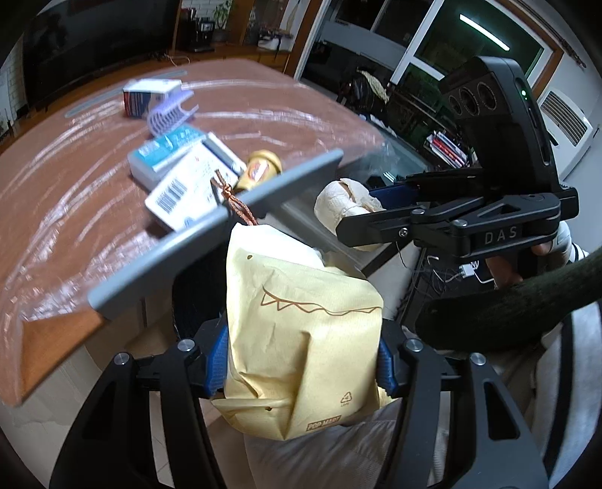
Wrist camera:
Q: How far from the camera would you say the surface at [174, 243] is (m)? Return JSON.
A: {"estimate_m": 0.14}
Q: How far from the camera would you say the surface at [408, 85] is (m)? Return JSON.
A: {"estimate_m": 1.73}
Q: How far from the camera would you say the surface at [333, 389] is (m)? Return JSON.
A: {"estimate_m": 0.08}
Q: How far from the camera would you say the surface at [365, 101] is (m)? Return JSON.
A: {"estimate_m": 1.52}
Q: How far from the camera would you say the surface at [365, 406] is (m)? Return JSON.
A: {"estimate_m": 0.08}
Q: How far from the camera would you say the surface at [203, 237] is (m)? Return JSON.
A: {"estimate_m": 0.16}
